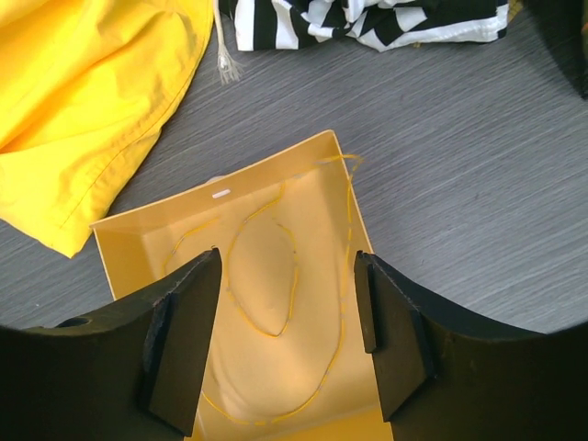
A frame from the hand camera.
Operator: Checking: how far is the spot at [213, 227] from my camera right now, in inches? Tell me briefly.
Robot: Approximately 12.0 inches.
Operator: How far from the camera would you say the spot at [216, 272] is, in inches? Tell me briefly.
Robot: Depth: 5.5 inches.
Operator: Distance between the spot at [429, 378] and the spot at [400, 379] please
I need it in inches. Tell me briefly.
Robot: 0.9 inches or so.
